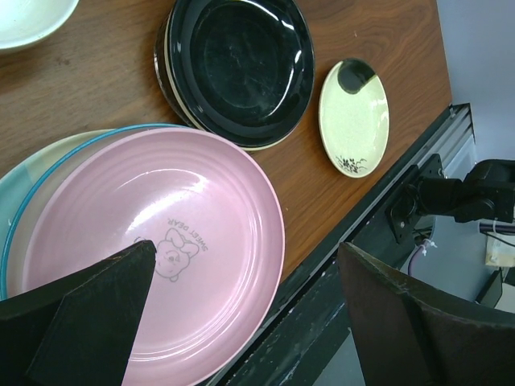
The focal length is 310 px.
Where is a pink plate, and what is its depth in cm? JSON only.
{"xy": [211, 269], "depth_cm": 27.3}
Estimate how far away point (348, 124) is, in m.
0.42
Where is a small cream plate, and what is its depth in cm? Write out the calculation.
Pixel: (354, 117)
Edge pixels: (354, 59), (354, 178)
Apparent size = 178 − 59 = 119 px
Actual size ≈ 15.0 cm
Depth = focal length × actual size ÷ apparent size = 310 × 15.0 ÷ 119 = 39.1 cm
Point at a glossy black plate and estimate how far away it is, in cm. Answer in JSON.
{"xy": [241, 64], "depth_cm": 28.3}
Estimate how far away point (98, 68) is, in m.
0.23
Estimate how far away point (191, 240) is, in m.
0.26
